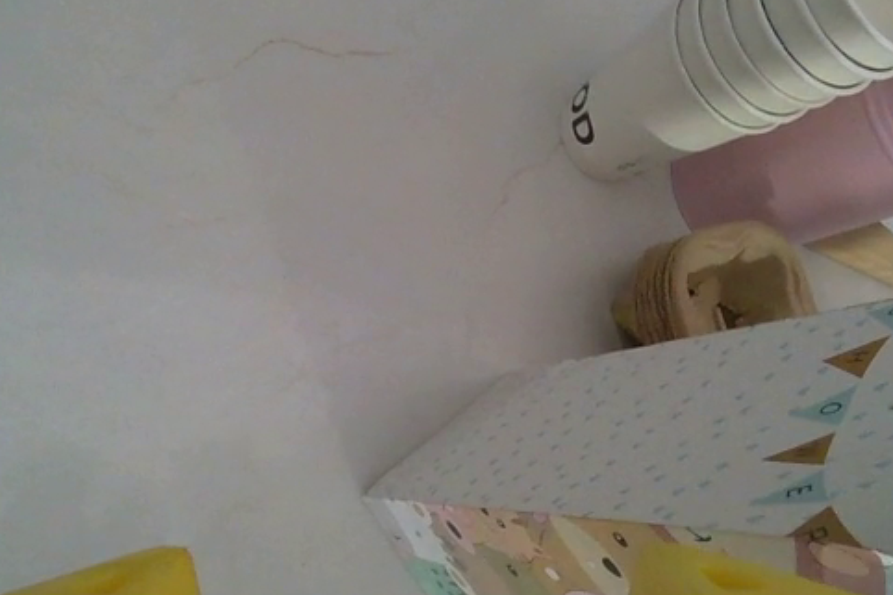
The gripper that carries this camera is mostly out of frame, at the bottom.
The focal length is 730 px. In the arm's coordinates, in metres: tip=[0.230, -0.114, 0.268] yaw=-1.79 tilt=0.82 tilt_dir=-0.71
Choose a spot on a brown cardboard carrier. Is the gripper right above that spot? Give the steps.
Brown cardboard carrier: at (717, 286)
Where the gripper would land: (151, 524)
Error right in the image ≈ 0.314 m
Error up in the image ≈ 0.132 m
Image right, in the arm's axes = (cos(yaw), sin(yaw)) = (cos(-1.79), sin(-1.79)) = (-0.217, -0.976)
Image up, in the arm's axes = (-sin(yaw), cos(yaw)) = (0.976, -0.217)
Move = error right × image right + error up × image up = 0.314 × (-0.217, -0.976) + 0.132 × (0.976, -0.217) = (0.061, -0.335) m
Target = tip + move = (0.230, -0.114) + (0.061, -0.335) = (0.291, -0.449) m
Distance to move = √(0.061² + (-0.335)²) = 0.341 m
Lined up (within 0.02 m)? 0.341 ≥ 0.02, so no
